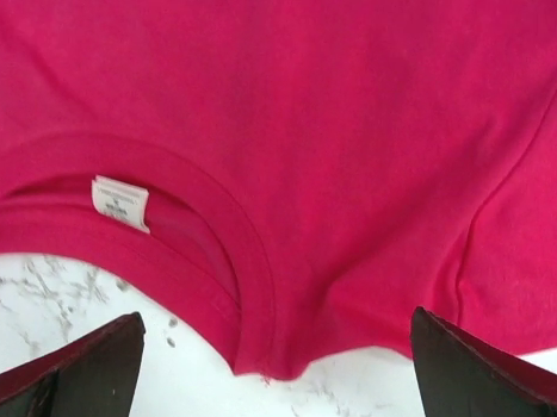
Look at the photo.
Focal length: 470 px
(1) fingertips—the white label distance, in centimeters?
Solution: About 12.5 cm.
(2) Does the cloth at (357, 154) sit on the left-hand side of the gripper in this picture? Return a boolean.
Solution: False
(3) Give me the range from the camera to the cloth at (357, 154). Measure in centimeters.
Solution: About 21.6 cm.
